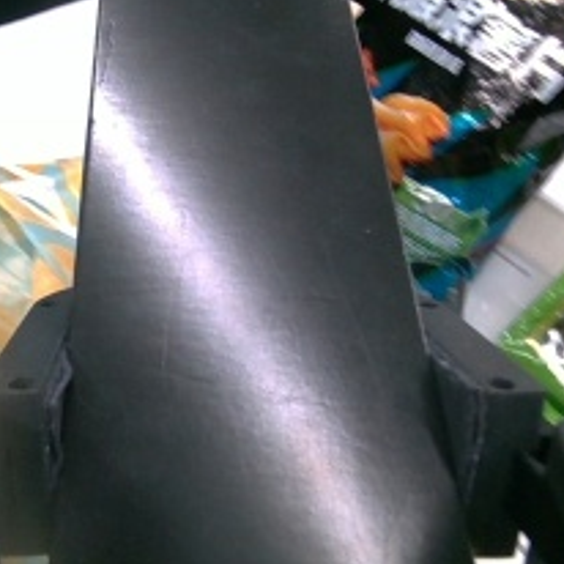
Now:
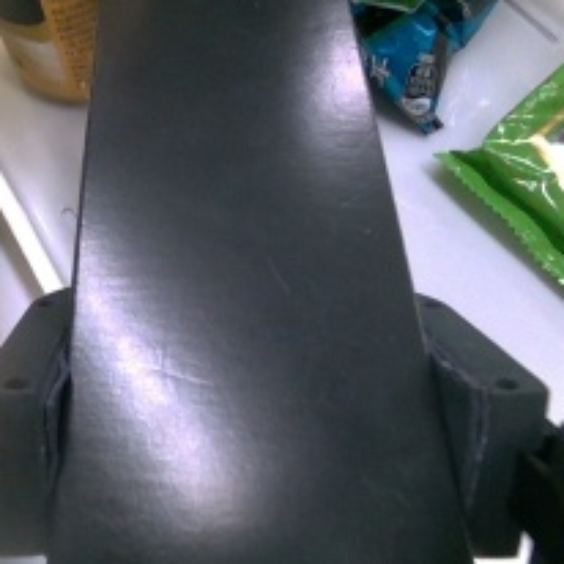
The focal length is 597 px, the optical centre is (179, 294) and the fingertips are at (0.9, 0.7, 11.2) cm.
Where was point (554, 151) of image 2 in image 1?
[543, 348]
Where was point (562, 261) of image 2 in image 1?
[561, 417]
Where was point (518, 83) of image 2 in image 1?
[512, 304]
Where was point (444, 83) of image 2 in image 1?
[465, 305]
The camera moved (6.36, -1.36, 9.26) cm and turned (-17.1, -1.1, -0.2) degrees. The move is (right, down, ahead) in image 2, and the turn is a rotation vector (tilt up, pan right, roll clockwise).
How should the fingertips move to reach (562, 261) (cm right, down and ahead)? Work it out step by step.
In image 1: (561, 417)
Lens distortion: small, but the shift is too small to rely on once the turn is undone
Depth ≈ 16.7 cm
Right of the camera = (x - centre x) * depth / focal length = (562 - 179) * 16.7 / 597 = 10.7 cm
Down from the camera = (y - centre y) * depth / focal length = (261 - 294) * 16.7 / 597 = -0.9 cm
Offset = (right, down, depth) - fingertips = (10.7, -0.9, 16.7) - (0.9, 0.7, 11.2) = (9.8, -1.6, 5.5) cm
Would the fingertips close on that exact spot? no
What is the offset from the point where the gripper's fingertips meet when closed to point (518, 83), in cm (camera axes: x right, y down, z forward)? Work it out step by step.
In image 1: (512, 304)
Lens distortion: small, but the shift is too small to rely on once the turn is undone
Depth ≈ 19.7 cm
Right of the camera = (x - centre x) * depth / focal length = (518 - 179) * 19.7 / 597 = 11.2 cm
Down from the camera = (y - centre y) * depth / focal length = (83 - 294) * 19.7 / 597 = -7.0 cm
Offset = (right, down, depth) - fingertips = (11.2, -7.0, 19.7) - (0.9, 0.7, 11.2) = (10.3, -7.7, 8.5) cm
Would the fingertips close on that exact spot? no
